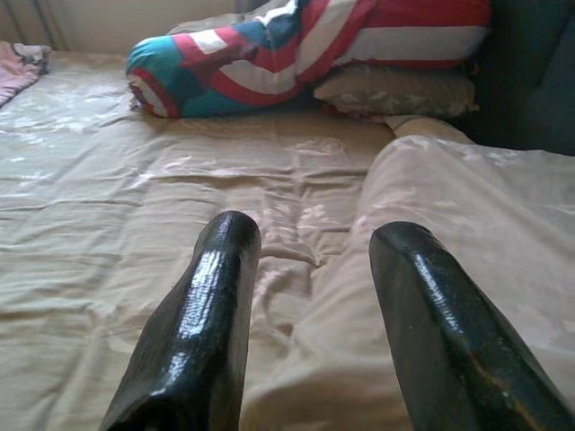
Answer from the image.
From the viewpoint, point (x=482, y=30) is farther than point (x=485, y=235) by approximately 39.7 cm.
Seen from the camera, point (x=244, y=293) lies at a depth of 7.6 cm.
The range from the camera to point (x=152, y=147) is 79.8 cm.
Straight-line distance, point (x=152, y=147) to point (x=482, y=30): 80.4 cm.
